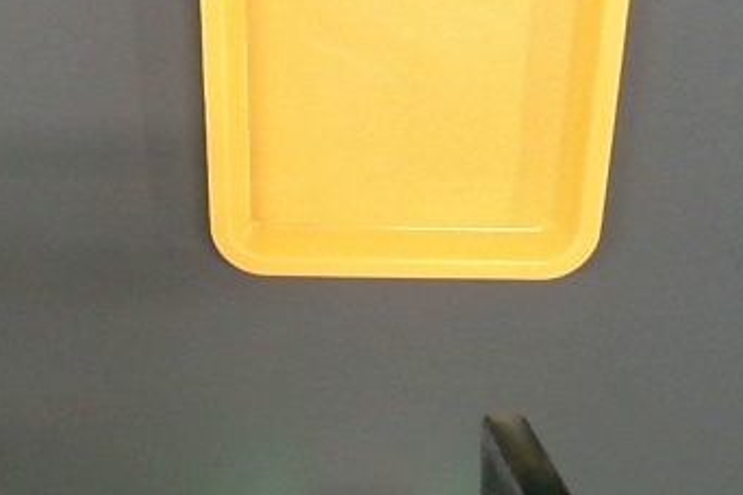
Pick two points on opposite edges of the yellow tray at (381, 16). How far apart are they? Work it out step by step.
Actual size ≈ 26.4 cm
Edges: (203, 16), (624, 16)
Size in the image = 624 - 203 = 421 px
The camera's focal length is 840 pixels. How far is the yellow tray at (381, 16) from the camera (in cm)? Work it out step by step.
Depth = focal length × actual size / size in the image = 840 × 26.4 / 421 = 52.7 cm
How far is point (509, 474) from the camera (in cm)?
12.8
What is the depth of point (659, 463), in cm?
65.8
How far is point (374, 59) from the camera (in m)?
0.565
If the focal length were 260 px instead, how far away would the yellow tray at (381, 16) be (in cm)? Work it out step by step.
Depth = focal length × actual size / size in the image = 260 × 26.4 / 421 = 16.3 cm
